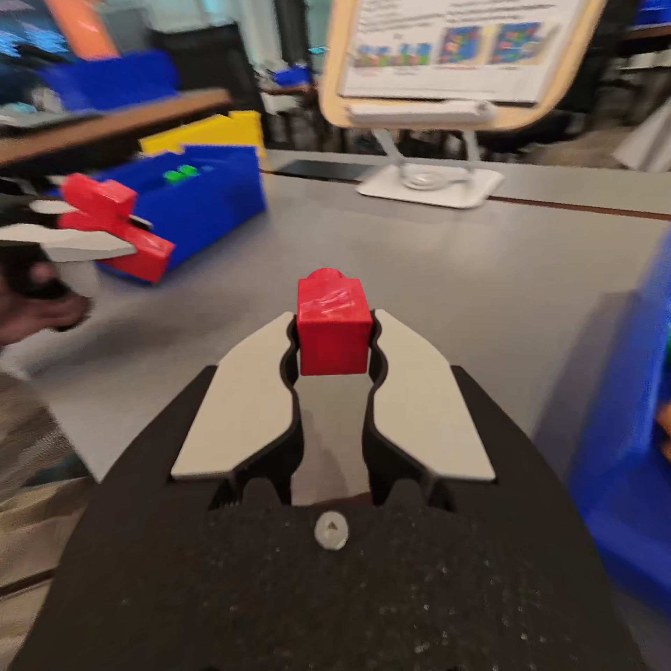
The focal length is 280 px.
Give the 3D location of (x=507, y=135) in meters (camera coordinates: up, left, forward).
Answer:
(0.935, -0.803, 1.316)

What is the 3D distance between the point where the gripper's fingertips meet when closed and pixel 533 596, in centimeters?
11.6

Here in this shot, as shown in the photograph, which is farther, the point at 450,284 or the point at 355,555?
the point at 450,284

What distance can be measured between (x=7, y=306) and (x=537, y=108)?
0.58 meters

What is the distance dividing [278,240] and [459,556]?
1.528ft

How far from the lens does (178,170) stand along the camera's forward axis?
0.57m

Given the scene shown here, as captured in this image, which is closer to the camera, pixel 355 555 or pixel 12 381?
pixel 355 555

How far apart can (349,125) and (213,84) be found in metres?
1.66

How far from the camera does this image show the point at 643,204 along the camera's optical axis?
0.39m

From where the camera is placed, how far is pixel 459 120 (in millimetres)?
359

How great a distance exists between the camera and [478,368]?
0.795ft

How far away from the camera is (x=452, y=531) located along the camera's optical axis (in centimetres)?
4.9

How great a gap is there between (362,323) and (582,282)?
315mm

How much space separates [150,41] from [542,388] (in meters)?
2.19

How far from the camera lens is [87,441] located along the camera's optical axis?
24.0 centimetres

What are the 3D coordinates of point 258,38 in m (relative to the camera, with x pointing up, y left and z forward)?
(5.100, 1.325, 4.842)

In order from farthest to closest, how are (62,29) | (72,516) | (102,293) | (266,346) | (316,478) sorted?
(62,29)
(102,293)
(72,516)
(316,478)
(266,346)

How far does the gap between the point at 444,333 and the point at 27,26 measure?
436.0 cm

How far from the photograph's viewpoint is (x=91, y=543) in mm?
51

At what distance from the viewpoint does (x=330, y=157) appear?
74.7cm

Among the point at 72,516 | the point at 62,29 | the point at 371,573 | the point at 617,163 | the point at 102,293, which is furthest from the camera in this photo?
the point at 62,29

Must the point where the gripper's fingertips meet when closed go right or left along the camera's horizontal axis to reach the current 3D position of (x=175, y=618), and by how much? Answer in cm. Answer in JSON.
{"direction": "left", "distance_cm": 2.2}

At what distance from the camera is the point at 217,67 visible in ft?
5.00

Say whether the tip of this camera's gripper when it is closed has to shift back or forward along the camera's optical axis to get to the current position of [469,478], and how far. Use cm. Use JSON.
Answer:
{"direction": "back", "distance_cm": 8.2}

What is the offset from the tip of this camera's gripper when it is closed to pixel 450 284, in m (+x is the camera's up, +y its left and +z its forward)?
(0.049, -0.133, 0.181)

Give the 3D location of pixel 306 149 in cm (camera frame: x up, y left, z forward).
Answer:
(219.4, 33.9, 331.3)

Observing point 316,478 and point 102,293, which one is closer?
point 316,478
